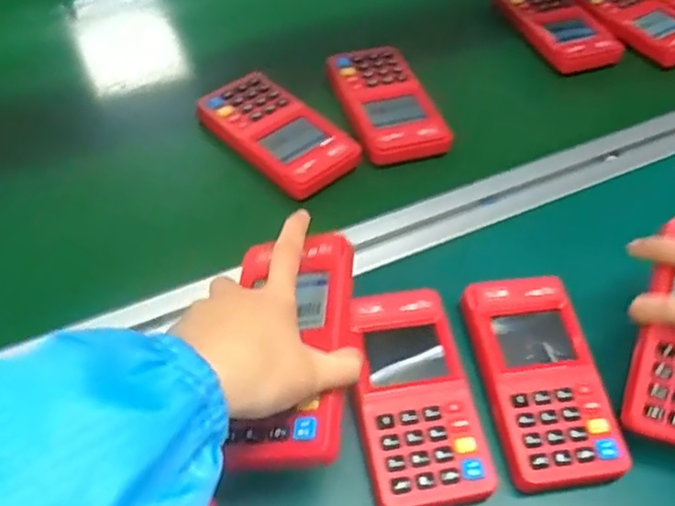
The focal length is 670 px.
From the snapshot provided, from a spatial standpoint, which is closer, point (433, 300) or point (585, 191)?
point (433, 300)

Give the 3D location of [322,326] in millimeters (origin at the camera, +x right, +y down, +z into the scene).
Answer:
(-8, 41, 369)

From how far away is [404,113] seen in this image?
0.566 m

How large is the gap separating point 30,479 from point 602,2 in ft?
2.213

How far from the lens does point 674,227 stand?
0.421m

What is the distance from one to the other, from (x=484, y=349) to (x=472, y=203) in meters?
0.145

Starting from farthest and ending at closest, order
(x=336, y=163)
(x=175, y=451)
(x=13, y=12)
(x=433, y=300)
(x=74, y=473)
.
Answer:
(x=13, y=12) > (x=336, y=163) > (x=433, y=300) > (x=175, y=451) > (x=74, y=473)

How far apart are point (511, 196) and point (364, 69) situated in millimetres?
175

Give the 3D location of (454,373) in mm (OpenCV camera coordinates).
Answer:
(73, 76, 420)

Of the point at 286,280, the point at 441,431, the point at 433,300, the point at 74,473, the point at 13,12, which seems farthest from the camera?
the point at 13,12

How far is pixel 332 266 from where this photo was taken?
392mm

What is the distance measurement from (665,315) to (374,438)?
0.186m

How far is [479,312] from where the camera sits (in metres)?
0.446

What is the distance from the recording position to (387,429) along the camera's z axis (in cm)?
39.8

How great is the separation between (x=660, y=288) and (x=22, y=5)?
613 mm

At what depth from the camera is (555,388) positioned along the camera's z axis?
1.373 feet

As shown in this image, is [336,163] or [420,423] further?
[336,163]

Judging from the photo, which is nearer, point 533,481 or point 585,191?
point 533,481

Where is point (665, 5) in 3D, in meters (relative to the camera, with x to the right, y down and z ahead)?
(0.332, -0.251, 0.676)

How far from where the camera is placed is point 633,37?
0.641 m

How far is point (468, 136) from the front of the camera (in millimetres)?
666

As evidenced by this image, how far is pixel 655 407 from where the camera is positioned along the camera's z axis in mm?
397

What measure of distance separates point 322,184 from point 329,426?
234 millimetres
